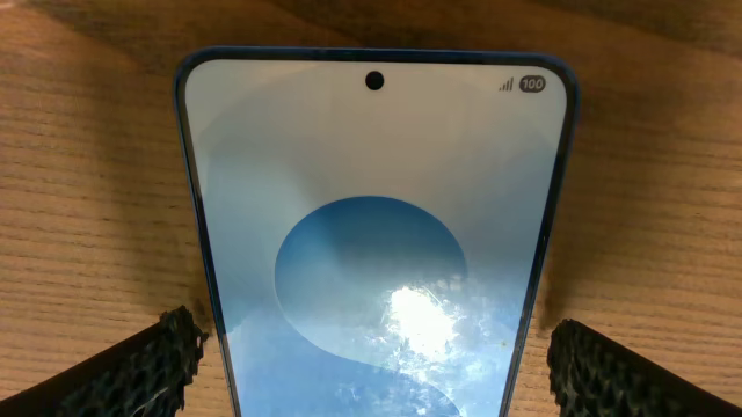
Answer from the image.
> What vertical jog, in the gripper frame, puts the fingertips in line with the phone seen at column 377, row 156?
up by 49 mm
